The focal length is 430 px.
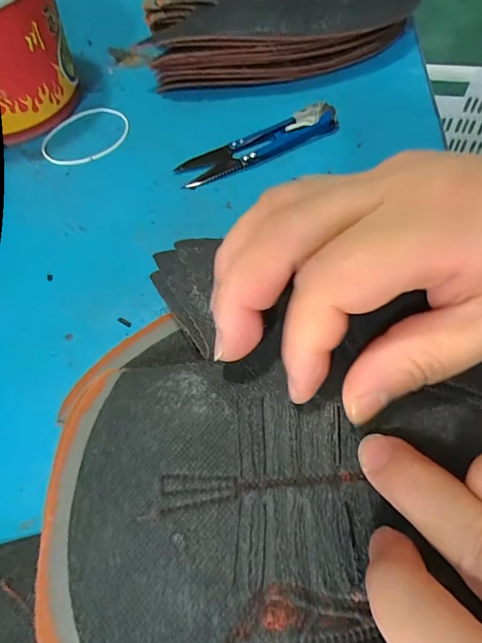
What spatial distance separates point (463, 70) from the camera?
938 mm

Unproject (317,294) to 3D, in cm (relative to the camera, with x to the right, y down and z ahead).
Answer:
(2.2, -0.8, 12.4)

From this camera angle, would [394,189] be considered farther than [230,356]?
No

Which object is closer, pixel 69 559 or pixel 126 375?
pixel 69 559

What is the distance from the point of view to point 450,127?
3.550 ft

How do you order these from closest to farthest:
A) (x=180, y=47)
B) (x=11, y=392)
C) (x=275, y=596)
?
(x=275, y=596)
(x=11, y=392)
(x=180, y=47)

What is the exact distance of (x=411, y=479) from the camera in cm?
11.7

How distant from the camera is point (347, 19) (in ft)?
0.93

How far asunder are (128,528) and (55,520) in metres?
0.03

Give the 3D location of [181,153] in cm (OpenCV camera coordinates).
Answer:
(-3.9, -11.1, 28.6)

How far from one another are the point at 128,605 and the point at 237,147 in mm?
241

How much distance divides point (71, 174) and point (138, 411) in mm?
187

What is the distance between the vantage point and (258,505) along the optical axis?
134 mm

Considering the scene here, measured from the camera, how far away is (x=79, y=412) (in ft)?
0.52

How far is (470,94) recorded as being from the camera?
3.216ft

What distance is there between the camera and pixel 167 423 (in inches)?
5.85

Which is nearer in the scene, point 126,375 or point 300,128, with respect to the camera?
point 126,375

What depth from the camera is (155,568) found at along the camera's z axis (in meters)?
0.13

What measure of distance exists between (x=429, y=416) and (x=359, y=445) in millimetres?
27

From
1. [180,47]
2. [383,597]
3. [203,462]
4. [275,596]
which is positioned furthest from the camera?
[180,47]

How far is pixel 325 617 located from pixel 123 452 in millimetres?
77

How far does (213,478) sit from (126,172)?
0.21m

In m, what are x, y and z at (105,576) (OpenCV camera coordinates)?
(-0.039, 0.074, 0.127)
